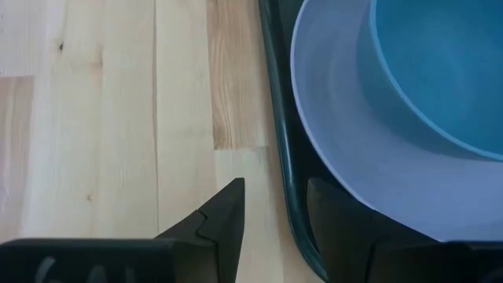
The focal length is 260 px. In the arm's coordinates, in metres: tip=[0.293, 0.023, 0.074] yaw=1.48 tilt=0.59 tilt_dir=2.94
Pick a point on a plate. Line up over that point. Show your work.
Plate: pixel (346, 157)
Where the gripper would land: (257, 193)
Error right in the picture ~ 0.067 m
Error up in the picture ~ 0.027 m
Picture right, in the arm's axes = (cos(yaw), sin(yaw)) = (cos(1.48), sin(1.48)) = (0.091, 0.996)
Picture up, in the arm's axes = (-sin(yaw), cos(yaw)) = (-0.996, 0.091)
Move = error right * picture right + error up * picture up = 0.067 * (0.091, 0.996) + 0.027 * (-0.996, 0.091) = (-0.021, 0.069) m
Goal = tip + move = (0.293, 0.023) + (-0.021, 0.069) = (0.272, 0.092) m
Distance to move = sqrt((-0.021)**2 + 0.069**2) = 0.072 m
Lined up to begin with (within 0.02 m)? 0.072 >= 0.02, so no
